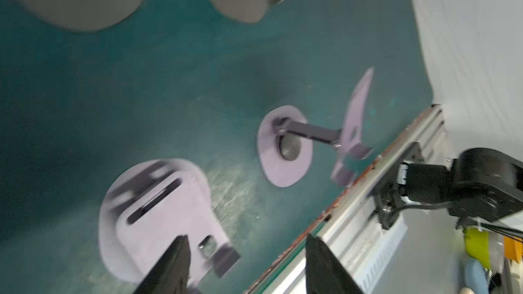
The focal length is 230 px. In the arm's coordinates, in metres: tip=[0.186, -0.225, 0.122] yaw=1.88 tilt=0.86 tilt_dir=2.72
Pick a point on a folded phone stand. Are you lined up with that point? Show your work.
Folded phone stand: at (159, 206)
Where the gripper would land, going straight down: (173, 209)
Offset right in the picture ≈ -0.010 m
Offset up in the picture ≈ 0.003 m
Picture right, in the arm's axes = (cos(yaw), sin(yaw)) = (cos(1.88), sin(1.88)) = (-0.304, 0.953)
Picture up, in the arm's axes = (-sin(yaw), cos(yaw)) = (-0.953, -0.304)
Move = offset right × picture right + offset up × picture up = -0.010 × (-0.304, 0.953) + 0.003 × (-0.953, -0.304) = (0.000, -0.010) m
Target = tip + move = (0.186, -0.225) + (0.000, -0.010) = (0.186, -0.235) m
Length of the move = √(0.000² + (-0.010)²) = 0.010 m
Lined up (within 0.02 m)? 0.010 < 0.02, so yes
